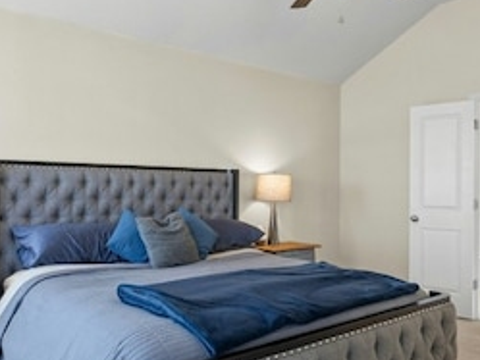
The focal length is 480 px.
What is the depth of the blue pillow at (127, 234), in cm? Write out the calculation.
Edges: (125, 210), (142, 264)
Actual size ≈ 41.1 cm
Size in the image = √((142 - 125)² + (264 - 210)²) = 57 px
Distance = focal length × actual size / size in the image = 480 × 41.1 / 57 = 346.1 cm
